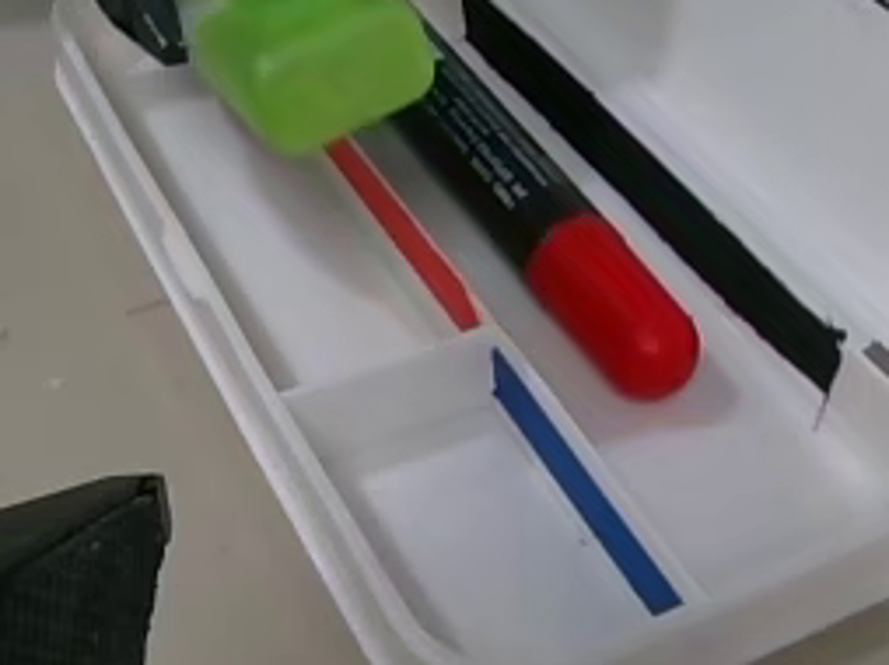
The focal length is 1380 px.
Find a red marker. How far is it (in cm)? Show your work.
Position in the image: (551, 250)
Endpoints: (508, 251), (576, 191)
Apparent size = sqrt((576 - 508)**2 + (251 - 191)**2) = 91 px
Physical size ~ 1.6 cm
Depth = focal length * physical size / apparent size = 1380 * 1.6 / 91 = 24.3 cm
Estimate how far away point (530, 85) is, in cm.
27.8
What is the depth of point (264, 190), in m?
0.260
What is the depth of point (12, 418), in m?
0.226
